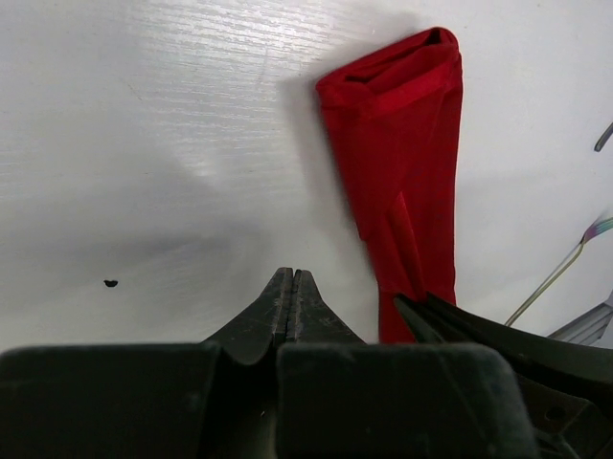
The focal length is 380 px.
Which sits in front relative to the camera, the spot at pixel (411, 259) or the spot at pixel (579, 283)?
the spot at pixel (411, 259)
Which sits in front relative to the camera, the spot at pixel (464, 163) or the spot at pixel (93, 50)?
the spot at pixel (93, 50)
Which sits in front relative to the camera, the spot at pixel (489, 157) or the spot at pixel (229, 185)?
the spot at pixel (229, 185)
Along the viewing direction, how far away is the spot at pixel (253, 36) in inches?
5.5 inches
what is distance between the spot at pixel (253, 36) and the spot at pixel (93, 50)
Use inches.
2.2 inches
Find the distance between the spot at pixel (411, 259) and the spot at pixel (464, 163). Use inches.
3.5 inches
